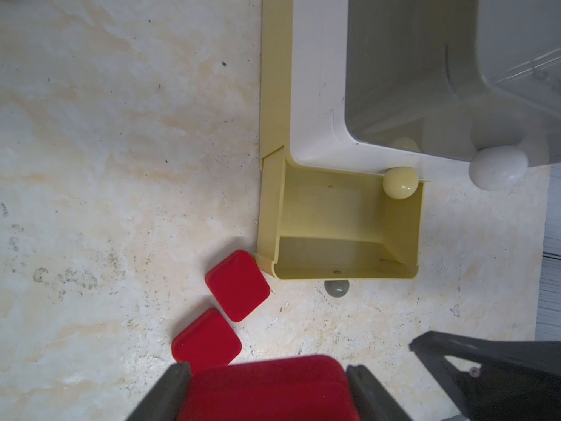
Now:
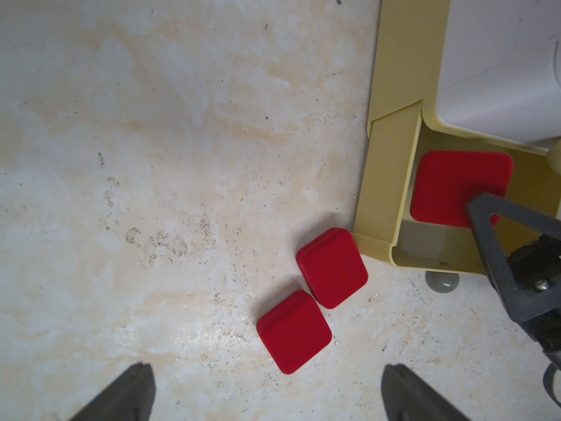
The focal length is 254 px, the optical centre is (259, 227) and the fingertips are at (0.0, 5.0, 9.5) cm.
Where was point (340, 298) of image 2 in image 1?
[246, 311]
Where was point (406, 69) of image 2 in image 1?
[276, 119]
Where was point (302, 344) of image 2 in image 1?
[213, 357]
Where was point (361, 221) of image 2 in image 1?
[260, 242]
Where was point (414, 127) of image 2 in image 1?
[282, 165]
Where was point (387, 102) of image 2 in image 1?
[268, 143]
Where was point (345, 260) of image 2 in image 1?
[248, 278]
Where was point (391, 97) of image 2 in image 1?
[270, 140]
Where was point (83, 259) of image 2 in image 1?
out of view
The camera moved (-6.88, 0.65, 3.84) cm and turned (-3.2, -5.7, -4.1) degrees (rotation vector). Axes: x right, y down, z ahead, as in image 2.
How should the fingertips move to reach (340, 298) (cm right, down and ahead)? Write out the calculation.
In image 1: (246, 311)
Lens distortion: small
Without the rotation = (246, 311) rotated by (3.2, 5.7, 4.1) degrees = (266, 295)
Disparity in x = 266 - 340 = -74 px
Pixels from centre = 266 - 259 = 7 px
Depth = (focal length · move right - pixels from centre · move ahead) / disparity = (254 · (-6.88) - 7 · 3.84) / (-74) = (-1747.52 - 26.88) / (-74) = -1774.4 / (-74) = 24.0 cm
Right of the camera ≈ 7.6 cm
Down from the camera ≈ 6.2 cm
Offset = (right, down, depth) - fingertips = (7.6, 6.2, 24.0) - (0.0, 5.0, 9.5) = (7.6, 1.2, 14.5) cm
Is that point where the fingertips would close? no
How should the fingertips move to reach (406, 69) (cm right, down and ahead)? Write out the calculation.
In image 1: (276, 119)
Lens distortion: small
Without the rotation = (276, 119) rotated by (3.2, 5.7, 4.1) degrees = (311, 103)
Disparity in x = 311 - 406 = -95 px
Pixels from centre = 311 - 259 = 52 px
Depth = (focal length · move right - pixels from centre · move ahead) / disparity = (254 · (-6.88) - 52 · 3.84) / (-95) = (-1747.52 - 199.68) / (-95) = -1947.2 / (-95) = 20.5 cm
Right of the camera ≈ 11.9 cm
Down from the camera ≈ -12.1 cm
Offset = (right, down, depth) - fingertips = (11.9, -12.1, 20.5) - (0.0, 5.0, 9.5) = (11.9, -17.1, 11.0) cm
Is that point where the fingertips would close? no
